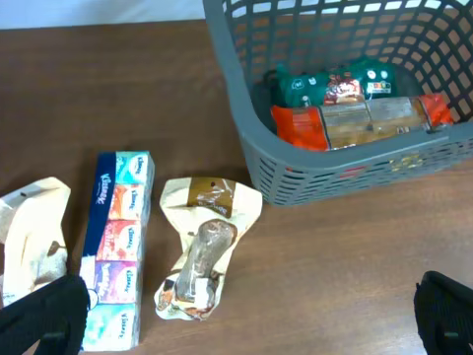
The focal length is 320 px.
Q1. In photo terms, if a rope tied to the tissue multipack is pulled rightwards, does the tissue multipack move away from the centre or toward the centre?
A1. toward the centre

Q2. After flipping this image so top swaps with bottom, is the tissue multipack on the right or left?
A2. left

